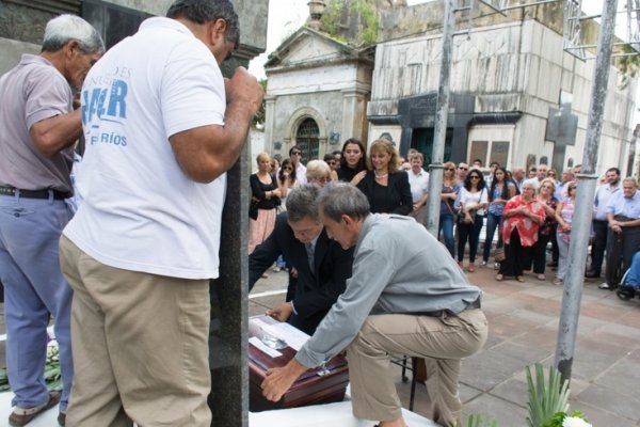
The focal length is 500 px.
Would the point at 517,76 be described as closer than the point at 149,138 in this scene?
No

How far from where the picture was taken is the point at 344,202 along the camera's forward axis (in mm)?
2324

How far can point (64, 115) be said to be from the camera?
5.96ft

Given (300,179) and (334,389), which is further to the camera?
(300,179)

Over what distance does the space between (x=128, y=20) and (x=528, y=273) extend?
679 centimetres

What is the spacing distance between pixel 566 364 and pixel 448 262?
55.5 inches

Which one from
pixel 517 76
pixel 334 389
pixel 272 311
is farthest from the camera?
pixel 517 76

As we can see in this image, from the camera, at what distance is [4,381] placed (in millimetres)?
2490

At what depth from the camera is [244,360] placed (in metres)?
1.69

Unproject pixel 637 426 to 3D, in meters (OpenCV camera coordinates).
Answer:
(1.95, 1.31, 3.04)

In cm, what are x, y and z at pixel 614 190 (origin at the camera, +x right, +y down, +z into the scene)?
(449, -35, 753)

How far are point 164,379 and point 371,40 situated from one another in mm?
18364

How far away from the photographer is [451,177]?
26.8 ft

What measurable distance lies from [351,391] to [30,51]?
11.9 ft

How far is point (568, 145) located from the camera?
14797mm

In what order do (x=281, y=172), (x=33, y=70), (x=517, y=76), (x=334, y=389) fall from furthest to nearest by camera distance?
(x=517, y=76), (x=281, y=172), (x=334, y=389), (x=33, y=70)

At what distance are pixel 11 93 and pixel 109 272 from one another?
3.57 ft

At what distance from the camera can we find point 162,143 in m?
1.33

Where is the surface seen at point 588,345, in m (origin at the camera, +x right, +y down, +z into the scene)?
(2.49, 1.22, 4.59)

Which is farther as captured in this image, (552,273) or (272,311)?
(552,273)

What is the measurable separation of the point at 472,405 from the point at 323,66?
1599 cm

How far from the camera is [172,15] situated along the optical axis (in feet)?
4.90

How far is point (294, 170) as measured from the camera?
7.94 m
